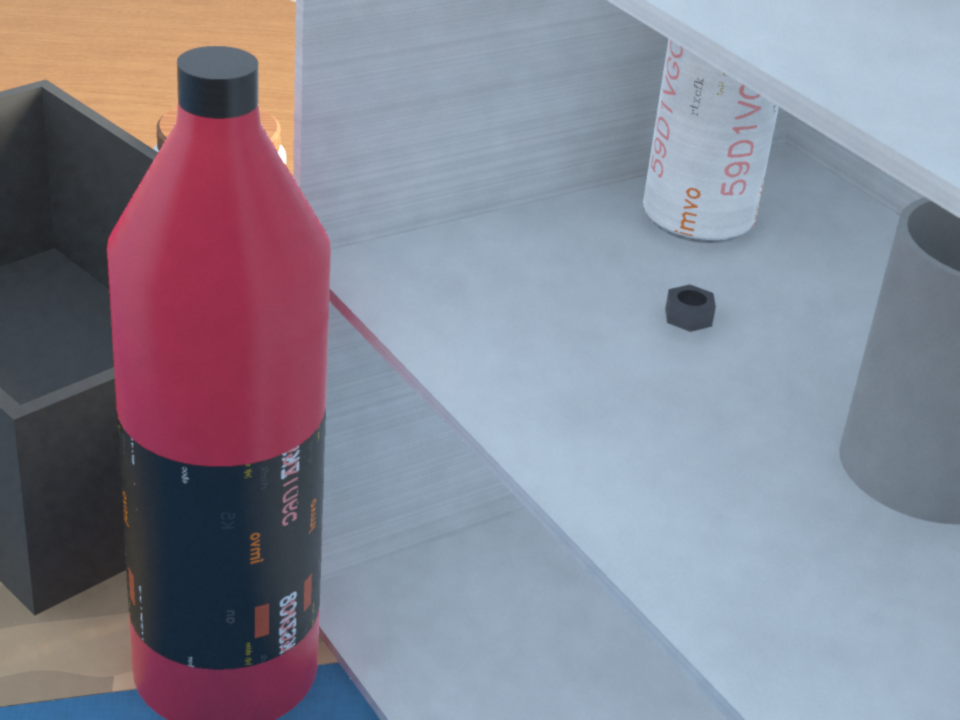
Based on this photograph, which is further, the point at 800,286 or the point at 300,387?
the point at 800,286

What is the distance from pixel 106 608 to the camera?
2.589 feet

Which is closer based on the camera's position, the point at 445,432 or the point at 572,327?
the point at 572,327

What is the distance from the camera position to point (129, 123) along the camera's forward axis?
10.192ft

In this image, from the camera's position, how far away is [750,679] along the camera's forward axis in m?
0.501

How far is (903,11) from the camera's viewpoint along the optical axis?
0.451 metres

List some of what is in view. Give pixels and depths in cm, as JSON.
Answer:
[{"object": "bottle", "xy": [221, 407], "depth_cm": 62.6}]

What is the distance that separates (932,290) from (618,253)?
0.206 meters

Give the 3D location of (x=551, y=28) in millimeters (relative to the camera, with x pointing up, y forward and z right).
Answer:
(146, 701, 31)

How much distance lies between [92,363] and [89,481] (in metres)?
0.203

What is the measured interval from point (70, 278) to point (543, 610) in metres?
0.415

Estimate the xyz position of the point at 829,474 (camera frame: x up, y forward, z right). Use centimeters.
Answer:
(-4.3, 59.3, 13.0)

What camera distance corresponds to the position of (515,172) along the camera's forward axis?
2.407 feet

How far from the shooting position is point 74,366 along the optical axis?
951 mm

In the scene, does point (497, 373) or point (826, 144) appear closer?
point (497, 373)

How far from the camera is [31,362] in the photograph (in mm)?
951

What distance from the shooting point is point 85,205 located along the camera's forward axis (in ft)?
3.305

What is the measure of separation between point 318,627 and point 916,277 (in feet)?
1.136
